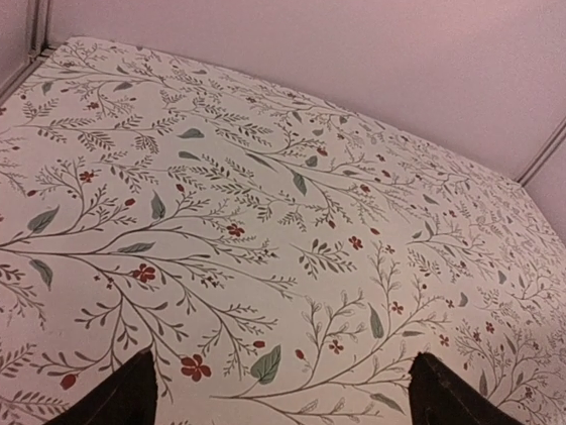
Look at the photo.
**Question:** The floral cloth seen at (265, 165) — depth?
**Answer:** 37.5cm or so.

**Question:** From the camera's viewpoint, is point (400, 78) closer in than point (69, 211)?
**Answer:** No.

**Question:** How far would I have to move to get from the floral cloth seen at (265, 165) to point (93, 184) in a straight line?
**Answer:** It's about 18.5cm.

